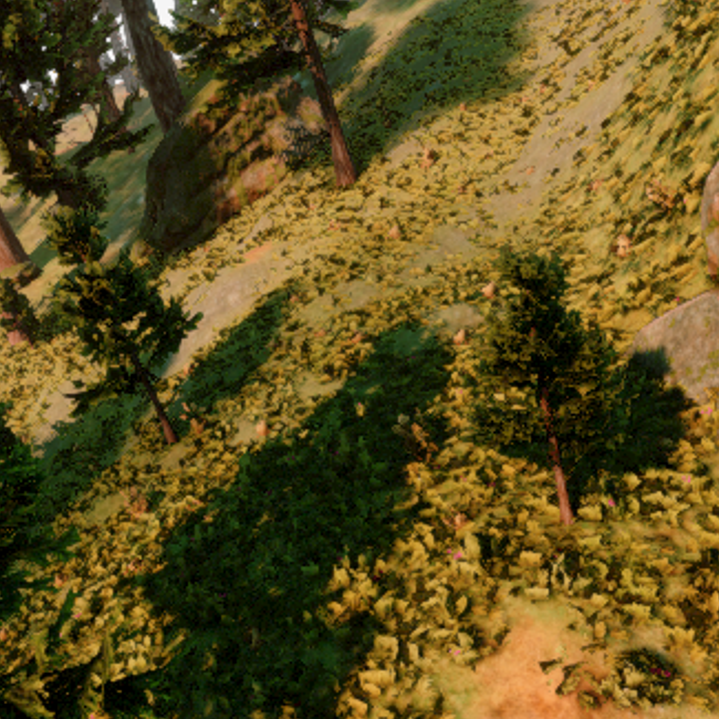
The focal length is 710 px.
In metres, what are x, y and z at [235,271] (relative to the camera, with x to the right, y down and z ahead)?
(-4.34, -2.97, 23.90)

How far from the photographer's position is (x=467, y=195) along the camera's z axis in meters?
22.2

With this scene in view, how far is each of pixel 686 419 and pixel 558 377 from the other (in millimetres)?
3304

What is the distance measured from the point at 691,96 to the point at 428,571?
11301mm

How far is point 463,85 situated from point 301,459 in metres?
20.8

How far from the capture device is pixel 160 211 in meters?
34.1

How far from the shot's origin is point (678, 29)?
17409 millimetres

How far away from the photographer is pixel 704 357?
10988mm

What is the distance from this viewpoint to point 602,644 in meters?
8.10

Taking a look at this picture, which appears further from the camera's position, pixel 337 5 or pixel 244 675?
pixel 337 5

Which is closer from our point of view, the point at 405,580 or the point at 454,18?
the point at 405,580

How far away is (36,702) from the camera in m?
5.68

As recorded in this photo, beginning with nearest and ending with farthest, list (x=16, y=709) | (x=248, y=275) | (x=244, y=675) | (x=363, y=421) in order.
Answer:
(x=16, y=709) → (x=244, y=675) → (x=363, y=421) → (x=248, y=275)

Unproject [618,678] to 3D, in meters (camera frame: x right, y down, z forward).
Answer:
(2.69, 3.40, 7.75)

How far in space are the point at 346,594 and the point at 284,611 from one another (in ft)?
3.05

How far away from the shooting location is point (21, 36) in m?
24.8

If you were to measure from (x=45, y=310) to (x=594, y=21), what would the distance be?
92.2ft

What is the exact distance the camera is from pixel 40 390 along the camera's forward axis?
28.0 metres

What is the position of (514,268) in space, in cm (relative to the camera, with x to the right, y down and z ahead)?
(165, -98, 818)

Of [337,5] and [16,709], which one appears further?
[337,5]

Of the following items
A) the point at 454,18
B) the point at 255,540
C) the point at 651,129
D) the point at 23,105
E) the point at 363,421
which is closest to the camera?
the point at 255,540

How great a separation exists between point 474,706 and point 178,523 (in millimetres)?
7586

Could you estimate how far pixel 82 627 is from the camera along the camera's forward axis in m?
12.4
